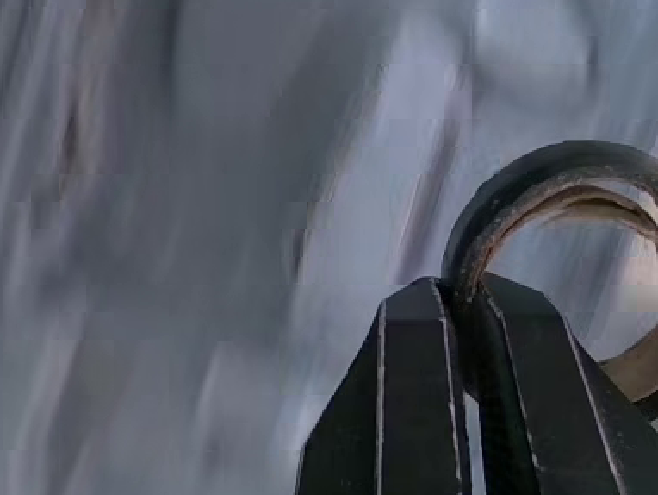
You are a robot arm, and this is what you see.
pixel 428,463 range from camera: 6cm
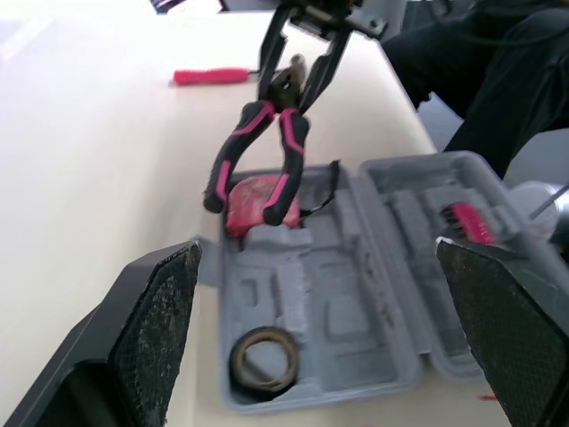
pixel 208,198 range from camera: 20cm
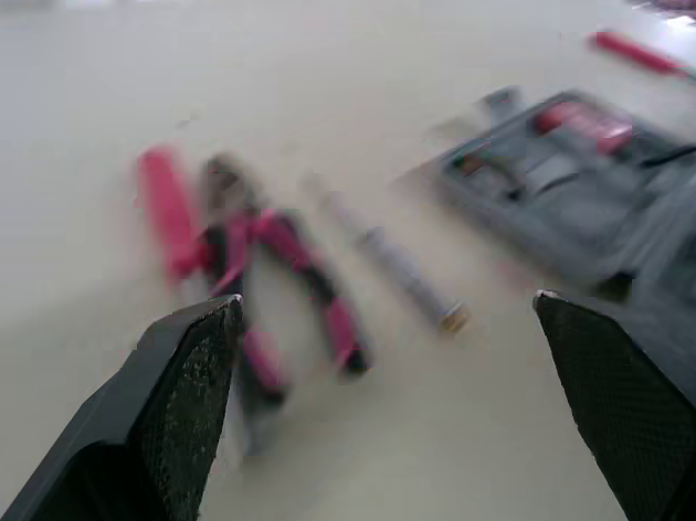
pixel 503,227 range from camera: 28cm
